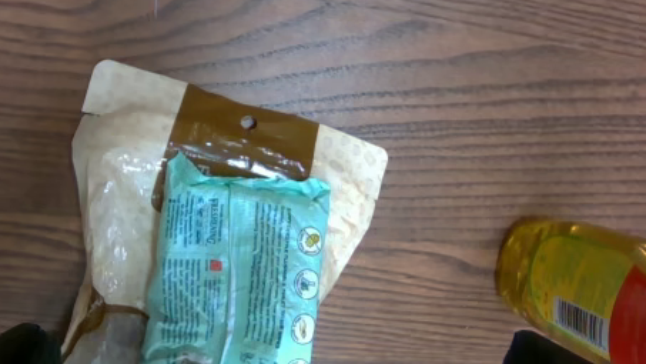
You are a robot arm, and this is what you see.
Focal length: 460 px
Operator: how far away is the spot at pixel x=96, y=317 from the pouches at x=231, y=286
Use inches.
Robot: That's roughly 2.5 inches.
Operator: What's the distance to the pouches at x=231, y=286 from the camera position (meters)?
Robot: 0.197 meters or so.
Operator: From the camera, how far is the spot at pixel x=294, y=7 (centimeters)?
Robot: Its depth is about 23.3 centimeters.
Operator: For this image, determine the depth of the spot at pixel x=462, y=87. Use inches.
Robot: That's 10.4 inches.
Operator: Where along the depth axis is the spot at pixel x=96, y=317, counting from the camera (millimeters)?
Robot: Depth: 194 millimeters.
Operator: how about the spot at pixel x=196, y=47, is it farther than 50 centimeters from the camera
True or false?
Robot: False
